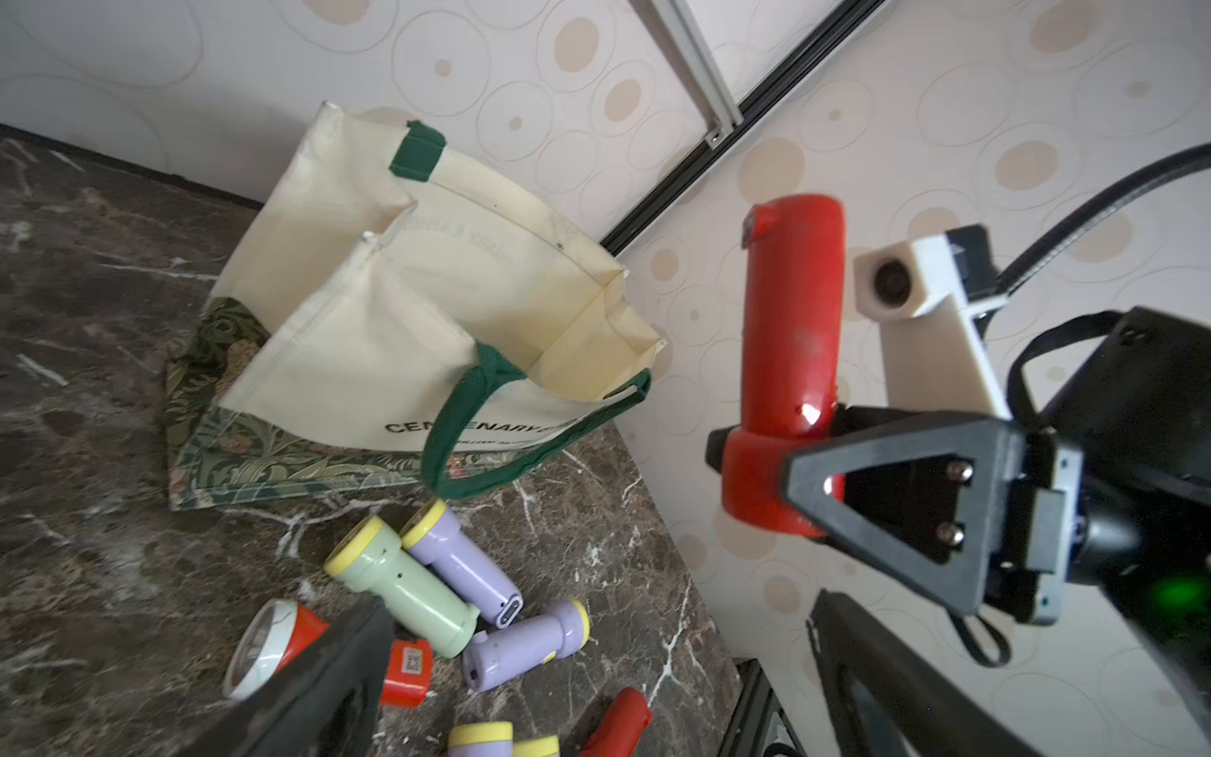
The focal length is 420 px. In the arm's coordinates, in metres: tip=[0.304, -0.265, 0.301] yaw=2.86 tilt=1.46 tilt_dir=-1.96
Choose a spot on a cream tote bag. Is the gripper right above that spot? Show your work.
Cream tote bag: at (422, 337)
Spot straight below the gripper: below the image
Gap right in the image ~ -0.053 m
Gap up in the image ~ 0.138 m
Image right, in the arm's axes = (cos(yaw), sin(yaw)) = (cos(2.86), sin(2.86)) = (-0.961, 0.278)
Image up, in the arm's axes = (-sin(yaw), cos(yaw)) = (-0.278, -0.961)
Move = gap right * image right + gap up * image up = -0.053 * (-0.961, 0.278) + 0.138 * (-0.278, -0.961) = (0.013, -0.147) m
Goal = tip + move = (0.304, -0.265) + (0.013, -0.147) = (0.317, -0.412) m
Distance to move = sqrt(0.013**2 + (-0.147)**2) = 0.148 m
Lined up (within 0.02 m)? 0.148 >= 0.02, so no
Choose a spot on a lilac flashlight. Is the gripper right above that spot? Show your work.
Lilac flashlight: at (435, 540)
Spot straight below the gripper: below the image
Gap right in the image ~ 0.057 m
Gap up in the image ~ 0.165 m
Image right, in the arm's axes = (cos(yaw), sin(yaw)) = (cos(2.86), sin(2.86)) = (-0.961, 0.278)
Image up, in the arm's axes = (-sin(yaw), cos(yaw)) = (-0.278, -0.961)
Move = gap right * image right + gap up * image up = 0.057 * (-0.961, 0.278) + 0.165 * (-0.278, -0.961) = (-0.101, -0.143) m
Goal = tip + move = (0.304, -0.265) + (-0.101, -0.143) = (0.203, -0.408) m
Distance to move = sqrt((-0.101)**2 + (-0.143)**2) = 0.175 m
Lined up (within 0.02 m)? 0.175 >= 0.02, so no
